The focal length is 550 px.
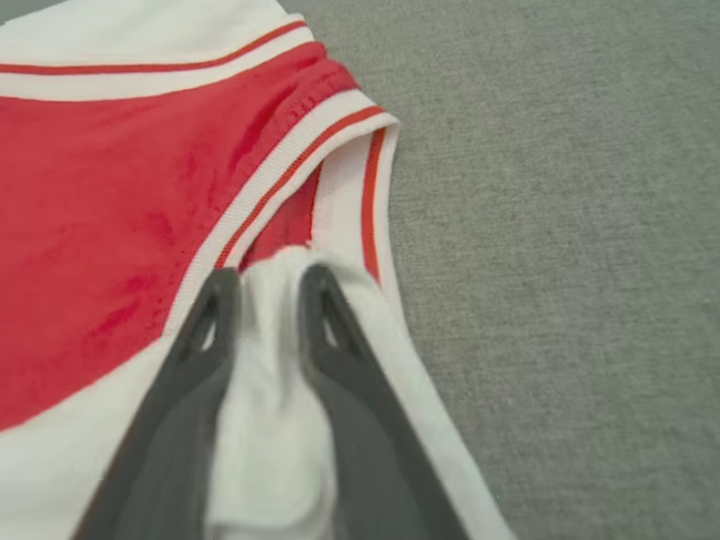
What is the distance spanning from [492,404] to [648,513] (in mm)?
34

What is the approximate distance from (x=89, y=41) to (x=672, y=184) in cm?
20.8

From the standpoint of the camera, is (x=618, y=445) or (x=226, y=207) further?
(x=226, y=207)

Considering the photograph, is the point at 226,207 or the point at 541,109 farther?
the point at 541,109

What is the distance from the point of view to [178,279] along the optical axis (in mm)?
145

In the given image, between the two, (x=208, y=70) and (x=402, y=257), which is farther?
(x=208, y=70)

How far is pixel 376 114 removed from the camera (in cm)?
16.7

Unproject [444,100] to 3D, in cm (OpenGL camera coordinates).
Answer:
(2.8, 5.9, -19.6)

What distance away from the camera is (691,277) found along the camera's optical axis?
5.96 inches

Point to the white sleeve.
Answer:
(266, 417)

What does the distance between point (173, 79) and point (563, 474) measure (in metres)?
0.174

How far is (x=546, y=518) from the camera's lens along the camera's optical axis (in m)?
0.118

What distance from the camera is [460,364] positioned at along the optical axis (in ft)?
0.450

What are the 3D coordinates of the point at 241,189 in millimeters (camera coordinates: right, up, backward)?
(-35, 24, -160)

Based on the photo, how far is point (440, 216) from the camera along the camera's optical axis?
0.164m

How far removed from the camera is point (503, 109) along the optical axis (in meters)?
0.192

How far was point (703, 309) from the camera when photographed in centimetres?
14.6

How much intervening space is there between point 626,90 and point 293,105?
110 millimetres
